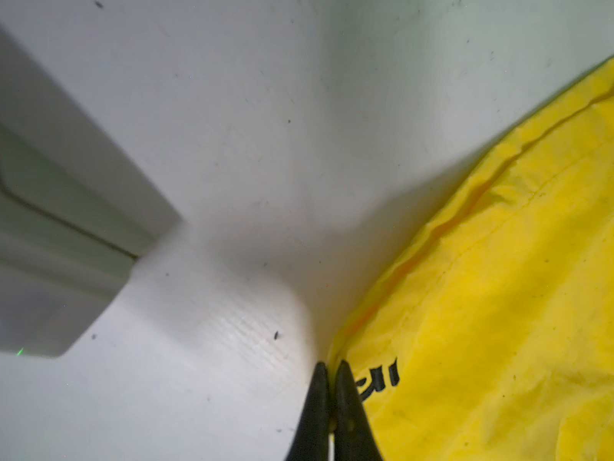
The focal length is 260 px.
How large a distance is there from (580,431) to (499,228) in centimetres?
22.6

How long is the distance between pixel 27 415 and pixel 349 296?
0.123 m

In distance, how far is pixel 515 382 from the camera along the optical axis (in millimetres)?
161

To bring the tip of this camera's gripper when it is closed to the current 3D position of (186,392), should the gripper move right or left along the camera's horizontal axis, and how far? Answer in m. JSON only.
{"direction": "left", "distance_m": 0.058}

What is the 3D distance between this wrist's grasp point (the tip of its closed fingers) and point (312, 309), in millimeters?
30

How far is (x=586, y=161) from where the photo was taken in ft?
0.424

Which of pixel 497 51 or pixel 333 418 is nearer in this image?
pixel 333 418

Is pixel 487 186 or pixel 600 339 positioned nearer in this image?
pixel 487 186

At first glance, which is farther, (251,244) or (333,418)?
(251,244)

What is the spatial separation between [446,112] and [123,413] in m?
0.176

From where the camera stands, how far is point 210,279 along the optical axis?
10.4 cm

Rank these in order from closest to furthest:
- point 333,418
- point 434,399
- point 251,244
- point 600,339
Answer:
1. point 333,418
2. point 251,244
3. point 434,399
4. point 600,339

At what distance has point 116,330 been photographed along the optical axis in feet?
0.327

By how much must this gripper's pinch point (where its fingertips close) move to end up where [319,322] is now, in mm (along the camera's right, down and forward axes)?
(-1, -8, 29)

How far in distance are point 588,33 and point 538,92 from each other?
1.50 inches

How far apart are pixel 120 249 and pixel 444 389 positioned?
0.552ft

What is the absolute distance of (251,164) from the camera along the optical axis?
0.309 feet

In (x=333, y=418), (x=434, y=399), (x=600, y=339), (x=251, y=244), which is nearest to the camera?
(x=333, y=418)

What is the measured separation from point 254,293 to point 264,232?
25 millimetres

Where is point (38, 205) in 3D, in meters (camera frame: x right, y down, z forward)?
(-0.066, -0.006, 0.070)

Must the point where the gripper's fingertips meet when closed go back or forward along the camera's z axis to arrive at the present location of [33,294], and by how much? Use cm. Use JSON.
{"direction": "back", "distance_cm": 3.1}

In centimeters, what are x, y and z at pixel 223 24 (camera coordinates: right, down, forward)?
(-2.5, -5.8, 8.0)

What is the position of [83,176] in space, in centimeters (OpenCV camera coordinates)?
(-6.6, -1.5, 8.3)

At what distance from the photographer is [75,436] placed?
0.352 feet

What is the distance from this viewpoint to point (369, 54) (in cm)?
9.3

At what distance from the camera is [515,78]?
111mm

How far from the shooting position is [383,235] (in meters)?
0.118
